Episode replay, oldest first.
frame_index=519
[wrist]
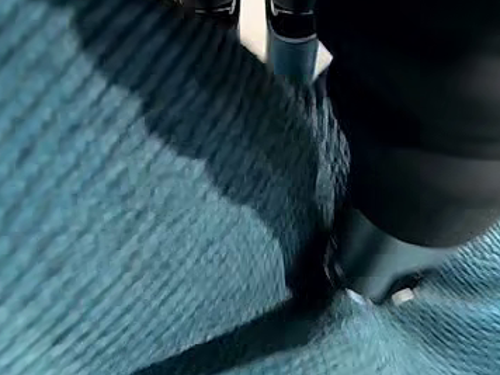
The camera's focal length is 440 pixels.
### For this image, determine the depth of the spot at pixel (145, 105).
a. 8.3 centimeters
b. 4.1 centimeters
a.

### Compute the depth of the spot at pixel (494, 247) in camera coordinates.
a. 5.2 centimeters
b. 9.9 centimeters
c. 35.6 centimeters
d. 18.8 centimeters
b.

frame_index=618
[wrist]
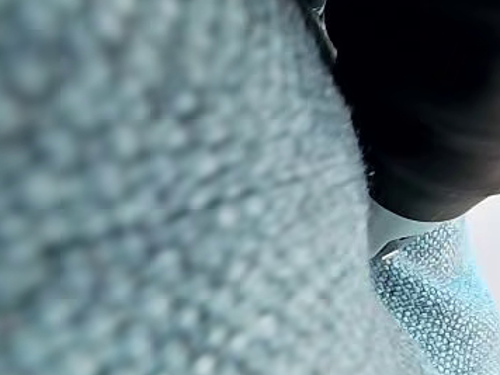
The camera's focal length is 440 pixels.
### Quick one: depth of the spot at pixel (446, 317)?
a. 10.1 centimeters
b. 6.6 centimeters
a.

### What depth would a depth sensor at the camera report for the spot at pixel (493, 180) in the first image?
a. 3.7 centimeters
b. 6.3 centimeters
b.

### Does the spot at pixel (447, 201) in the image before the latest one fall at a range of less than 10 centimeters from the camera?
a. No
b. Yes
b.

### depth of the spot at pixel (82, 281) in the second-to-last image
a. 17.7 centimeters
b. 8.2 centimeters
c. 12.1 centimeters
b.

